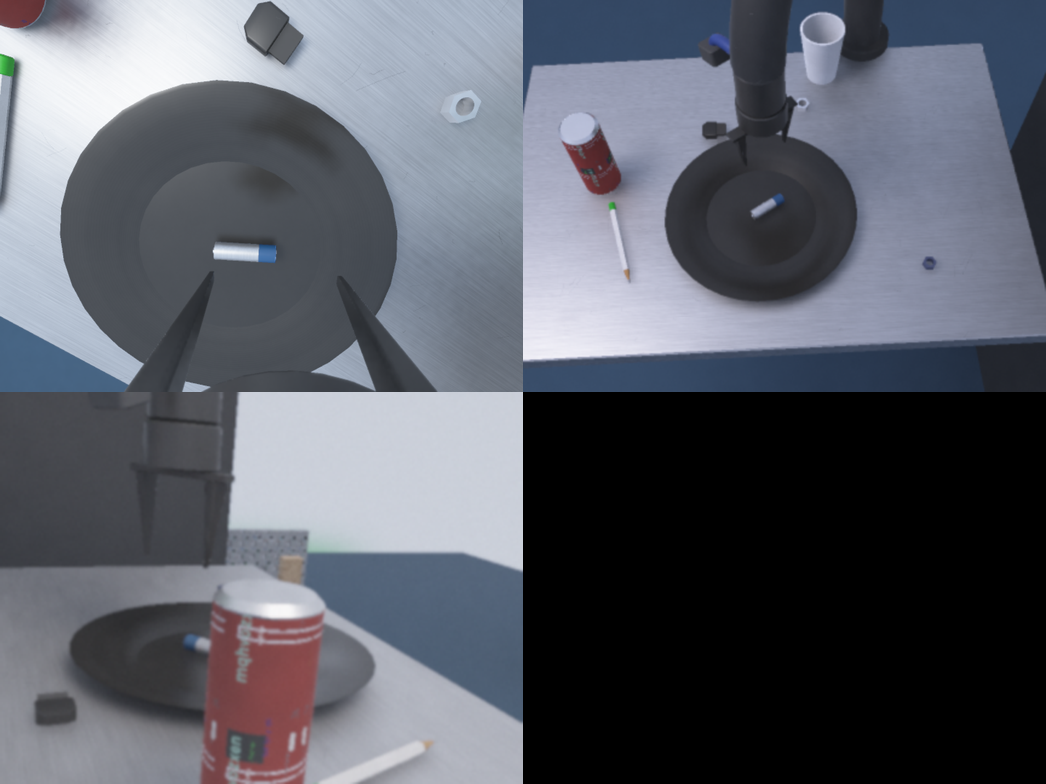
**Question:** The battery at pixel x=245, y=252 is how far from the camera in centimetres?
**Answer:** 21.4 centimetres or so.

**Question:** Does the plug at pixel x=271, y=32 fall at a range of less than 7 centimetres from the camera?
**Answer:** No

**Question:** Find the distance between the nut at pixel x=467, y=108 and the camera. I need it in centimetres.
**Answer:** Roughly 19.4 centimetres.

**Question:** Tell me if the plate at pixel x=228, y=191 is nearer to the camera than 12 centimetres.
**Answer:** No

